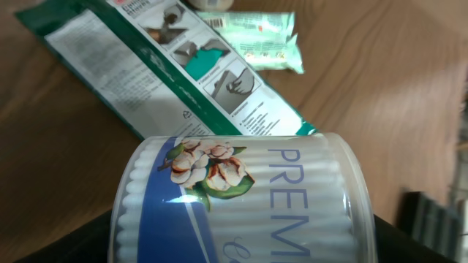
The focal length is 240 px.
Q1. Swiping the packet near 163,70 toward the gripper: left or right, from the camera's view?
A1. right

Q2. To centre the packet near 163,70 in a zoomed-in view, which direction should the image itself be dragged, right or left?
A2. right

